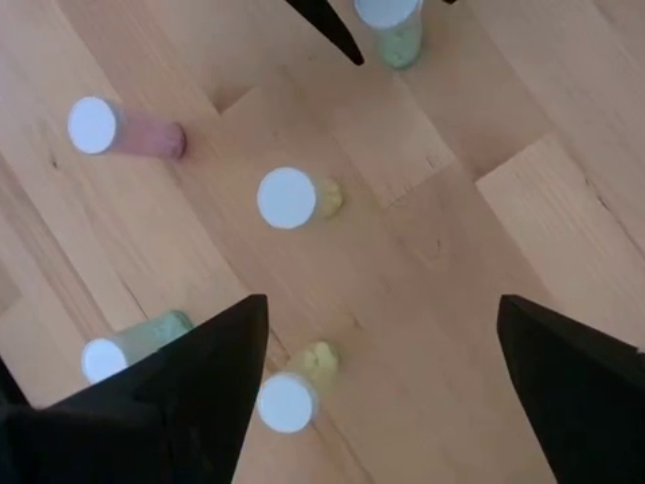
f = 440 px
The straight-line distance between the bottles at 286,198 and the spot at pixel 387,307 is 9.2 centimetres.
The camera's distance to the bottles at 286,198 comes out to 18.5 centimetres.
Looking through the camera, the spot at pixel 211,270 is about 26.6 centimetres away.
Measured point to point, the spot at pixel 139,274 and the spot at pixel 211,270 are 5.1 centimetres apart.
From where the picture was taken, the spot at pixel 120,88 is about 27.2 centimetres away.
